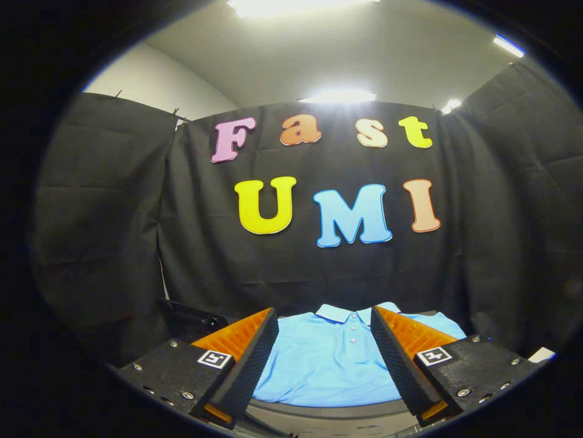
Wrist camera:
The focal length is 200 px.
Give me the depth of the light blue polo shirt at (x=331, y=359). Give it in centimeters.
Approx. 22.8 cm
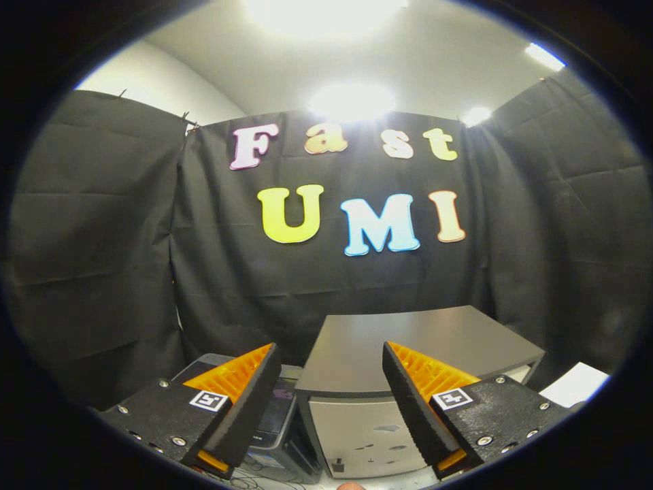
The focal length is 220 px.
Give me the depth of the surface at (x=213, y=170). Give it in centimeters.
Approx. 101.2 cm
